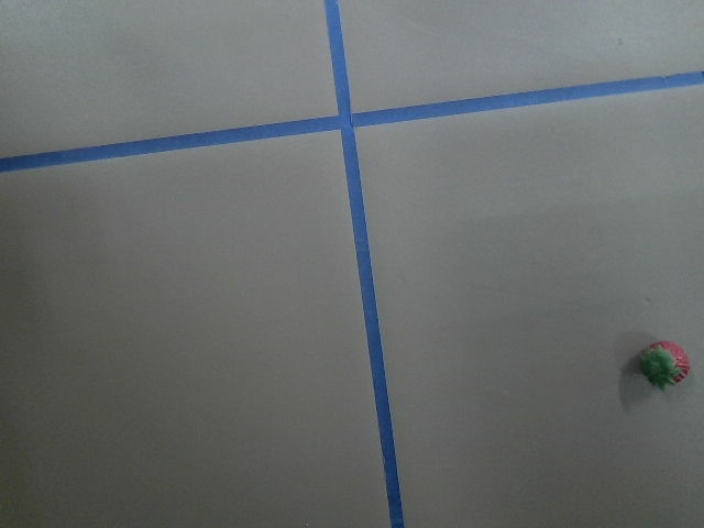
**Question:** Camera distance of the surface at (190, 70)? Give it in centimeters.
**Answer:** ~36.9 cm

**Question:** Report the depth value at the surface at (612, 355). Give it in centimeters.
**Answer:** ~38.2 cm

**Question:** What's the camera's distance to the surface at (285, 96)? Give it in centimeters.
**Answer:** ~37.0 cm

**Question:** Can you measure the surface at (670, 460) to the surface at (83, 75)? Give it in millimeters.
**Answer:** ~521 mm

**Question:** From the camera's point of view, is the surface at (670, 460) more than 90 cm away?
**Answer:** no

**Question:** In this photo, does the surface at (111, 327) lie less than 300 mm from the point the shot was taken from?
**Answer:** no

